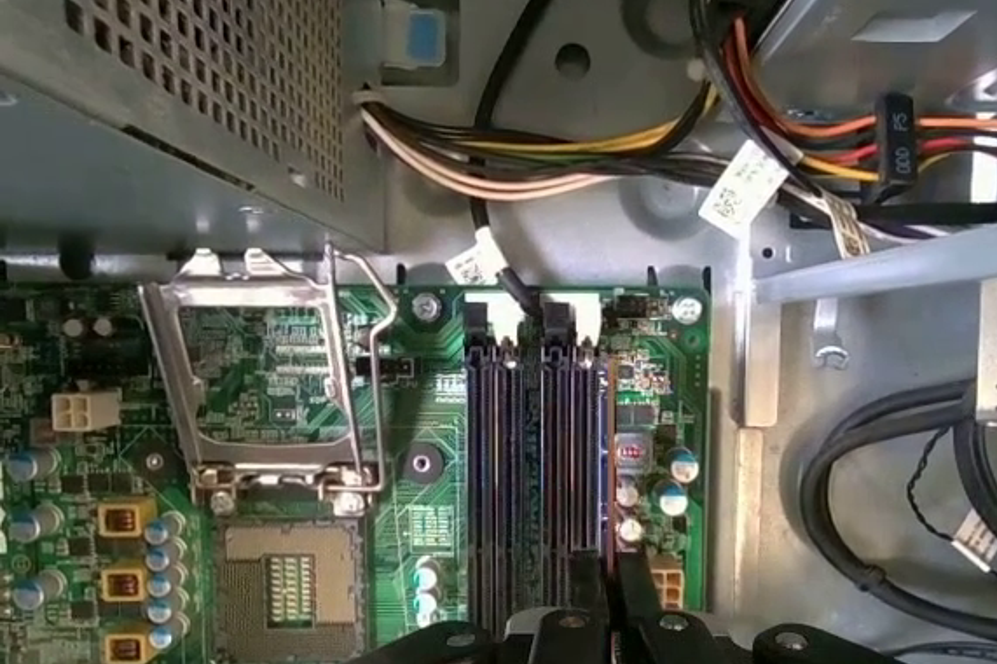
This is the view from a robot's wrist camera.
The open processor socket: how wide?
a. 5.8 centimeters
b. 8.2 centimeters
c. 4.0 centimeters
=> c.
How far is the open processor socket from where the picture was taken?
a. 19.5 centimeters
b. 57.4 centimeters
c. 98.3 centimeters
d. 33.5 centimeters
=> a.
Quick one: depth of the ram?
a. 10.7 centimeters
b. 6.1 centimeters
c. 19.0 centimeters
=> c.
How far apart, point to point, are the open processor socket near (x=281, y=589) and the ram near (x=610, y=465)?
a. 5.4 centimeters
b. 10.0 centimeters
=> b.
